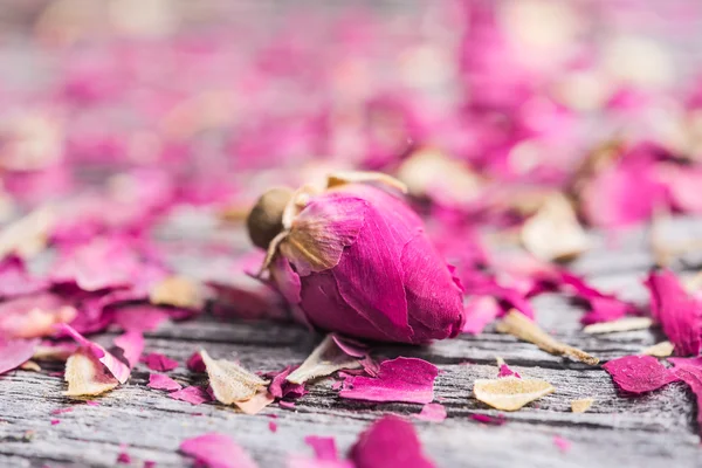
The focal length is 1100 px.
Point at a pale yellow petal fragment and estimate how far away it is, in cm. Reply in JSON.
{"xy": [541, 337], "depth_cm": 11.2}
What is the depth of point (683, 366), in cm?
10.4
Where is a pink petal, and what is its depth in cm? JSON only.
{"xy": [394, 383], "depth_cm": 10.4}
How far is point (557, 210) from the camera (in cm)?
13.8
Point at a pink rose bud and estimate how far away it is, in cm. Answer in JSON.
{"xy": [358, 261], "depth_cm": 10.3}
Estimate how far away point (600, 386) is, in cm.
10.4
